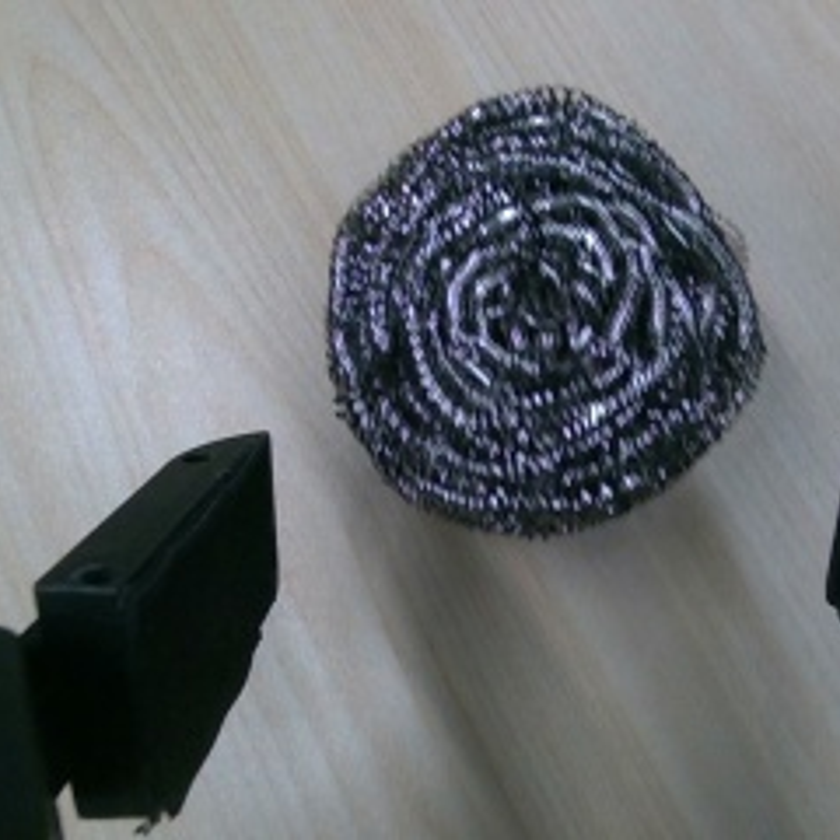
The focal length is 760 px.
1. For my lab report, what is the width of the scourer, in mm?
It measures about 54 mm.
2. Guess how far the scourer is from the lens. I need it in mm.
The scourer sits about 94 mm away.
